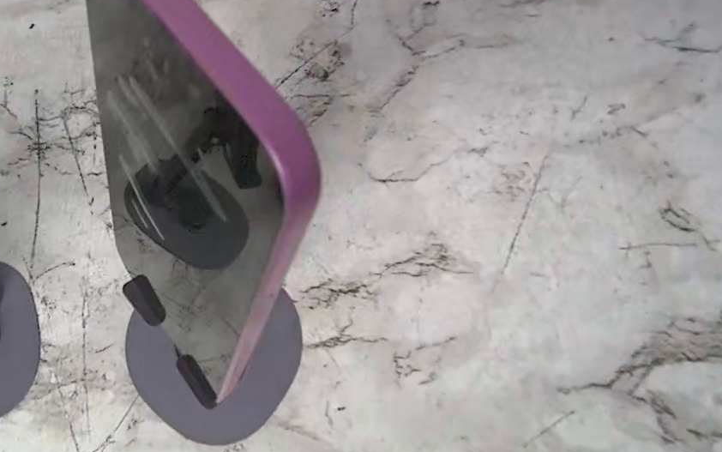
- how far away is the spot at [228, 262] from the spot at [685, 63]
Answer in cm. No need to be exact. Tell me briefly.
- ~24 centimeters
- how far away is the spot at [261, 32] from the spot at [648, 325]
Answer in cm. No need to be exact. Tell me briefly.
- ~21 centimeters
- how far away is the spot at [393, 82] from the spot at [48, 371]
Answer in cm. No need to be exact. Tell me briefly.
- ~22 centimeters
